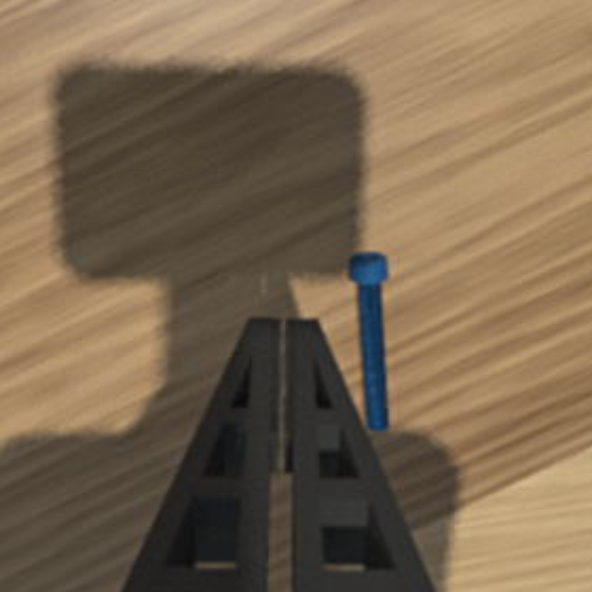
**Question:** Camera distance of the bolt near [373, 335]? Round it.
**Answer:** approximately 19 cm

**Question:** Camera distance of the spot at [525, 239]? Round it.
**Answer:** approximately 19 cm

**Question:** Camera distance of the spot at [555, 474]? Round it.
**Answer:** approximately 22 cm

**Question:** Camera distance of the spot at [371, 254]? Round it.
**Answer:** approximately 18 cm

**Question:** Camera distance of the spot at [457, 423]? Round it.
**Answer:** approximately 21 cm

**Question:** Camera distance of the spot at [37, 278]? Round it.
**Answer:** approximately 18 cm

